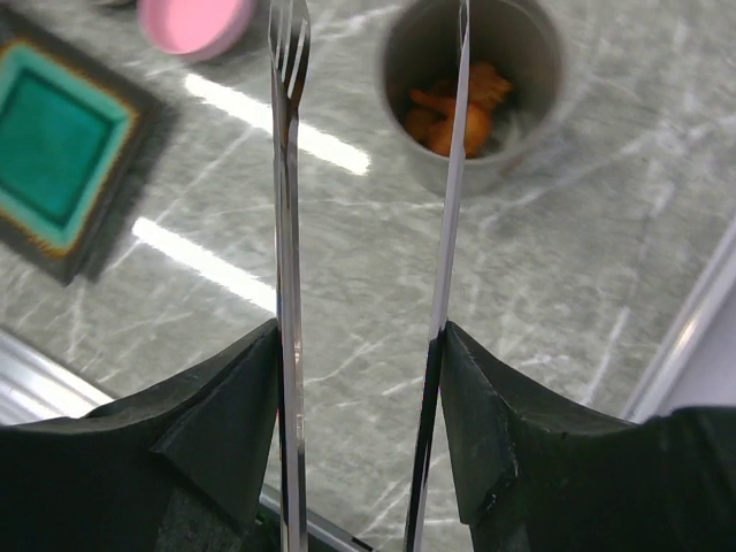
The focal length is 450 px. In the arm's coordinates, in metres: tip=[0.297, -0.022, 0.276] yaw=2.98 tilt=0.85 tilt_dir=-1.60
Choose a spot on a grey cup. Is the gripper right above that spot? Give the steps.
Grey cup: at (472, 92)
Spot straight below the gripper: (417, 284)
Gap right in the picture ≈ 0.045 m
Gap up in the picture ≈ 0.150 m
Picture right, in the arm's axes = (cos(yaw), sin(yaw)) = (cos(2.98), sin(2.98)) = (-0.987, 0.161)
Picture up, in the arm's axes = (-sin(yaw), cos(yaw)) = (-0.161, -0.987)
Move = gap right · picture right + gap up · picture up = 0.045 · (-0.987, 0.161) + 0.150 · (-0.161, -0.987) = (-0.069, -0.141) m
Target = tip + move = (0.297, -0.022) + (-0.069, -0.141) = (0.228, -0.163) m
Length of the move = √((-0.069)² + (-0.141)²) = 0.157 m
Lined up (within 0.02 m)? 0.157 ≥ 0.02, so no
